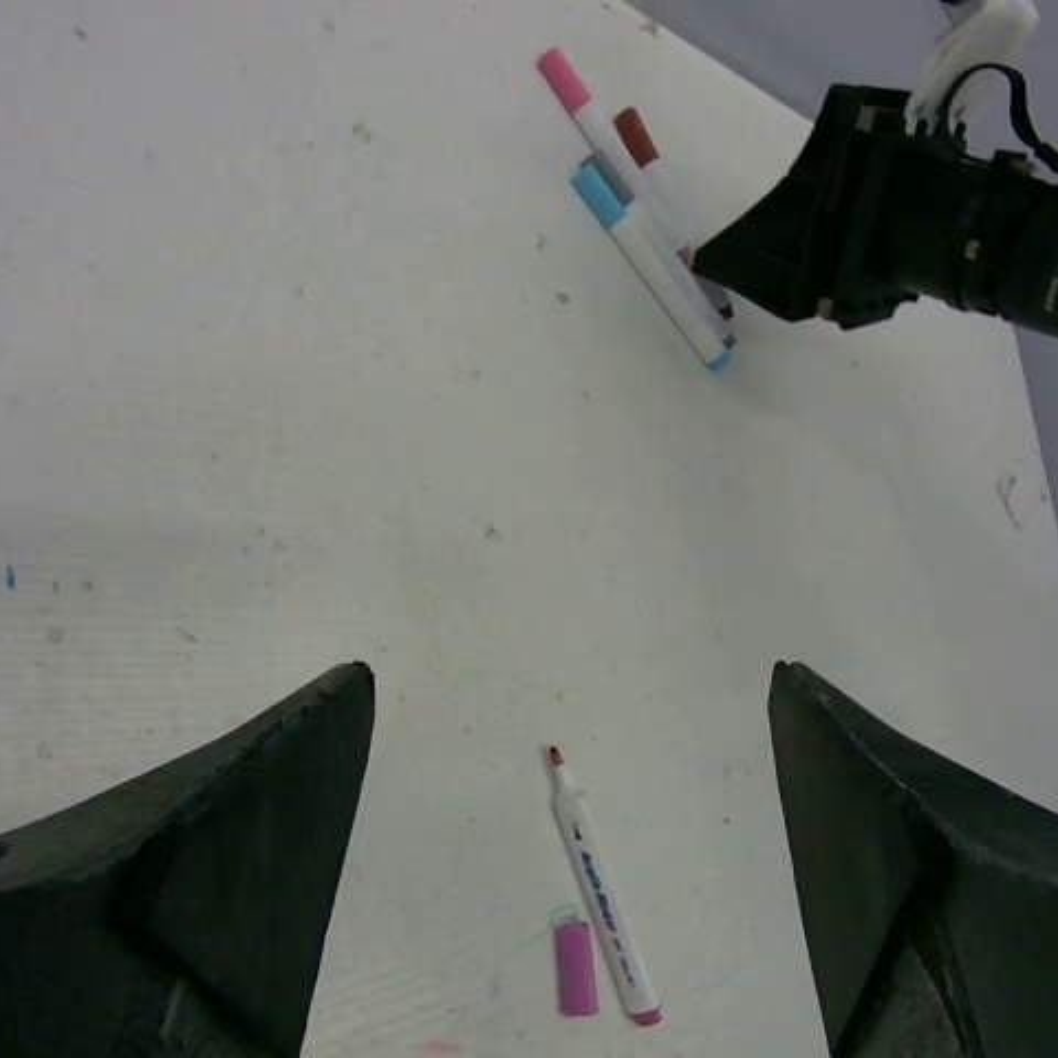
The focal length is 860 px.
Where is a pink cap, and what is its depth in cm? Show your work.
Location: (556, 67)
Endpoints: (546, 54), (580, 105)
Size in pixels = √((580 - 546)² + (105 - 54)²) = 61 px
Actual size ≈ 2.9 cm
Depth = focal length × actual size / size in pixels = 860 × 2.9 / 61 = 40.9 cm
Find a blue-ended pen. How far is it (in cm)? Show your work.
Location: (613, 219)
Endpoints: (583, 166), (728, 361)
Size in pixels = √((728 - 583)² + (361 - 166)²) = 243 px
Actual size ≈ 12.2 cm
Depth = focal length × actual size / size in pixels = 860 × 12.2 / 243 = 43.2 cm
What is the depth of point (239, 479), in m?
0.277
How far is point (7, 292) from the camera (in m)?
0.245
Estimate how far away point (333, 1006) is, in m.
0.259
